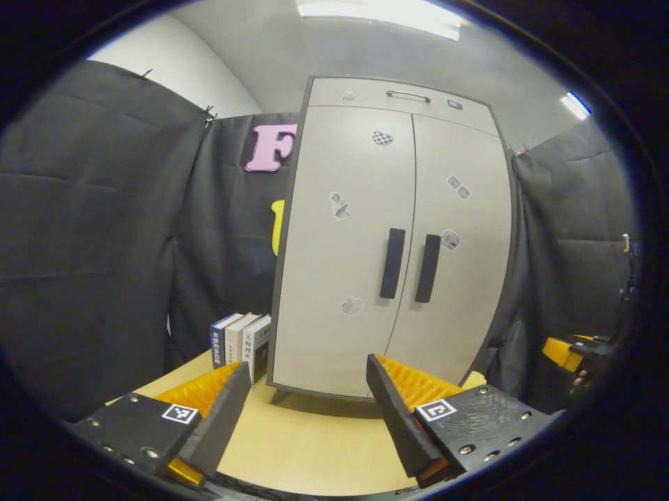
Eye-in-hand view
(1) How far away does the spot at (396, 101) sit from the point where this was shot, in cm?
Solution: approximately 44.0 cm
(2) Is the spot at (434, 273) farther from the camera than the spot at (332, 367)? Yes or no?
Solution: no
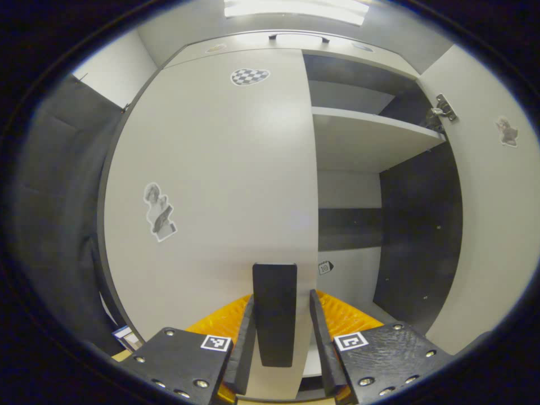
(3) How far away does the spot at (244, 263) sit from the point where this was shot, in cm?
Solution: approximately 14.9 cm
